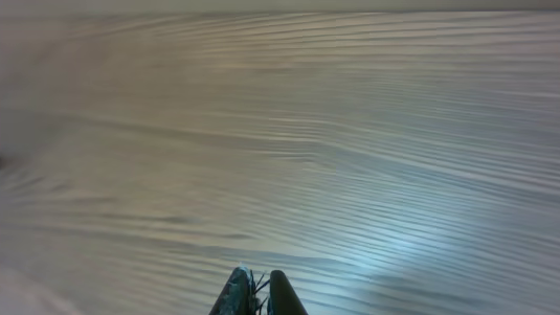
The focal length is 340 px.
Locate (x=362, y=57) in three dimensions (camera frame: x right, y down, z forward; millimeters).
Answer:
(84, -102, 349)

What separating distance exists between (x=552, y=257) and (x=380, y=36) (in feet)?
0.79

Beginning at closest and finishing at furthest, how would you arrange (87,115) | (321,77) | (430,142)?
1. (430,142)
2. (321,77)
3. (87,115)

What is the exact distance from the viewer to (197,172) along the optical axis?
1.190 ft

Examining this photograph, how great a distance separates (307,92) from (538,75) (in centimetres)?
19.9

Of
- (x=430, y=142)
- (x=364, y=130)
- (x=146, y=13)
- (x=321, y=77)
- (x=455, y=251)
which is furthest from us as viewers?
(x=146, y=13)

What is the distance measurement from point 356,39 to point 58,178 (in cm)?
40.0

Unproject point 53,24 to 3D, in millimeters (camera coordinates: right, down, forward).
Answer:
(-372, -219, 541)

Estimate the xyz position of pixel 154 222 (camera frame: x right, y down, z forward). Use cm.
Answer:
(-13.5, 7.0, 35.7)

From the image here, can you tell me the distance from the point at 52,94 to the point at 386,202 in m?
0.48

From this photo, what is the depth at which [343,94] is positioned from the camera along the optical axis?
1.119 feet

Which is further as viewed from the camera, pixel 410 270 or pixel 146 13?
pixel 146 13

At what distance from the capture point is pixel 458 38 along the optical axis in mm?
325

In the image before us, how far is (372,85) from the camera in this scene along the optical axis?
1.101ft

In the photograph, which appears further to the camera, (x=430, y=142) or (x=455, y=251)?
(x=430, y=142)

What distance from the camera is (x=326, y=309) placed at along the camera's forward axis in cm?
28.0

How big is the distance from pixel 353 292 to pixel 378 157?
4.67 inches

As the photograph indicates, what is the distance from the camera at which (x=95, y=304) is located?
346 millimetres

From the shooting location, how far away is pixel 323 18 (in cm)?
38.0

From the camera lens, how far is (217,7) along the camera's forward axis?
16.74 inches

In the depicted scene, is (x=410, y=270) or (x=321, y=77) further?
(x=321, y=77)

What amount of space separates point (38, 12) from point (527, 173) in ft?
2.32

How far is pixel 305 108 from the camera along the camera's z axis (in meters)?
0.35
